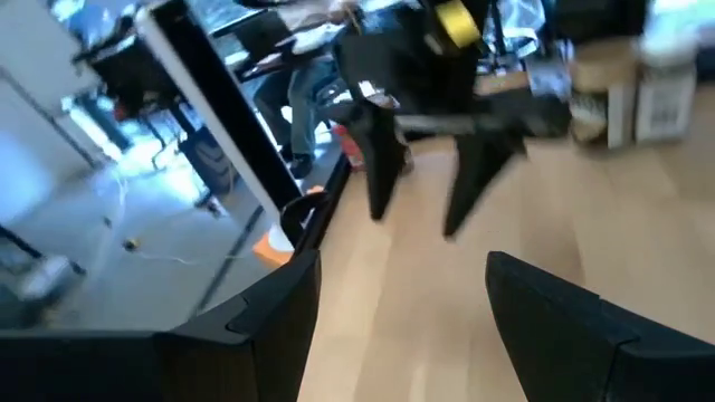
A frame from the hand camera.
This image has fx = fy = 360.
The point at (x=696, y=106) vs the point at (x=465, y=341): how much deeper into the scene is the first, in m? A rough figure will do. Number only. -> 0.1
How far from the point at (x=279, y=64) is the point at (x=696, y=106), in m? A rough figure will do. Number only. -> 1.7
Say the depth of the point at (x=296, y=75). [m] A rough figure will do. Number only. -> 2.3
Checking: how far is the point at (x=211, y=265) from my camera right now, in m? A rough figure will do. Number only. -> 2.1
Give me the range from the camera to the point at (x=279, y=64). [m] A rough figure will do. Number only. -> 1.8
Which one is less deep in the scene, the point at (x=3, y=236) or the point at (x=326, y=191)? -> point at (x=326, y=191)
